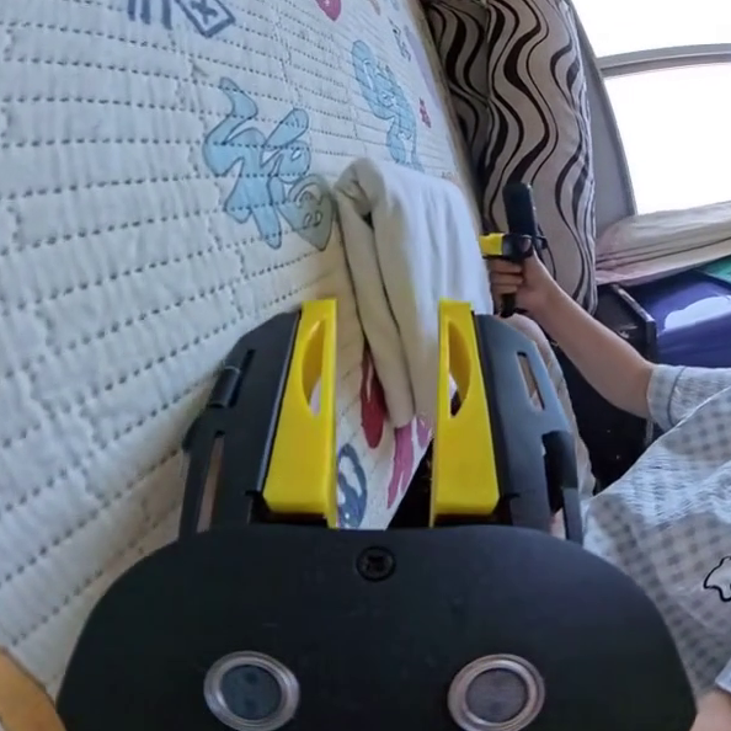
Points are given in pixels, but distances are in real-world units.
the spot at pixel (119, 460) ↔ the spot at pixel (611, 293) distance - 131.0 centimetres
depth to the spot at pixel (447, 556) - 5.4 centimetres
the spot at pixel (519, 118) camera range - 70.1 centimetres
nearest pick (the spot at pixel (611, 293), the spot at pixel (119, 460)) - the spot at pixel (119, 460)
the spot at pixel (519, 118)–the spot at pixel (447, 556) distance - 101.5 centimetres
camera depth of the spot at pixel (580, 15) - 91.1 centimetres
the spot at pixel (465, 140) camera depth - 97.2 centimetres
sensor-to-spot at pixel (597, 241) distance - 115.2 centimetres
